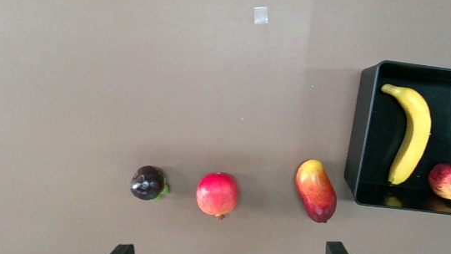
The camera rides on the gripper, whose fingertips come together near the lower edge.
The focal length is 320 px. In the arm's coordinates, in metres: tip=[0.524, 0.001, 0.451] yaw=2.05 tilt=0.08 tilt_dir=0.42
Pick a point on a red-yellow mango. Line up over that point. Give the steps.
Red-yellow mango: pixel (315, 189)
Going straight down, the gripper lands at: (248, 121)
Gap right in the image ≈ 0.119 m
Gap up in the image ≈ -0.118 m
Image right, in the arm's axes = (cos(yaw), sin(yaw)) = (cos(2.05), sin(2.05)) = (-0.461, 0.887)
Image up, in the arm's axes = (-sin(yaw), cos(yaw)) = (-0.887, -0.461)
Move = gap right · image right + gap up · image up = 0.119 · (-0.461, 0.887) + (-0.118) · (-0.887, -0.461) = (0.050, 0.160) m
New position = tip + move = (0.524, 0.001) + (0.050, 0.160) = (0.574, 0.161) m
Length of the move = √(0.050² + 0.160²) = 0.168 m
Lined up before the move (within 0.02 m)? 0.168 ≥ 0.02, so no
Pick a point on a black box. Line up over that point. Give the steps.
Black box: pixel (363, 134)
Going straight down, the gripper lands at: (248, 121)
Gap right in the image ≈ 0.192 m
Gap up in the image ≈ -0.014 m
Image right, in the arm's axes = (cos(yaw), sin(yaw)) = (cos(2.05), sin(2.05)) = (-0.461, 0.887)
Image up, in the arm's axes = (-sin(yaw), cos(yaw)) = (-0.887, -0.461)
Move = gap right · image right + gap up · image up = 0.192 · (-0.461, 0.887) + (-0.014) · (-0.887, -0.461) = (-0.076, 0.177) m
New position = tip + move = (0.524, 0.001) + (-0.076, 0.177) = (0.448, 0.178) m
Length of the move = √((-0.076)² + 0.177²) = 0.193 m
Lined up before the move (within 0.02 m)? 0.193 ≥ 0.02, so no
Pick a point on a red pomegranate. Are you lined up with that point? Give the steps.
Red pomegranate: pixel (216, 194)
Going straight down, the gripper lands at: (248, 121)
Gap right in the image ≈ -0.059 m
Gap up in the image ≈ -0.120 m
Image right, in the arm's axes = (cos(yaw), sin(yaw)) = (cos(2.05), sin(2.05)) = (-0.461, 0.887)
Image up, in the arm's axes = (-sin(yaw), cos(yaw)) = (-0.887, -0.461)
Move = gap right · image right + gap up · image up = -0.059 · (-0.461, 0.887) + (-0.120) · (-0.887, -0.461) = (0.134, 0.003) m
New position = tip + move = (0.524, 0.001) + (0.134, 0.003) = (0.658, 0.004) m
Length of the move = √(0.134² + 0.003²) = 0.134 m
Lined up (within 0.02 m)? 0.134 ≥ 0.02, so no
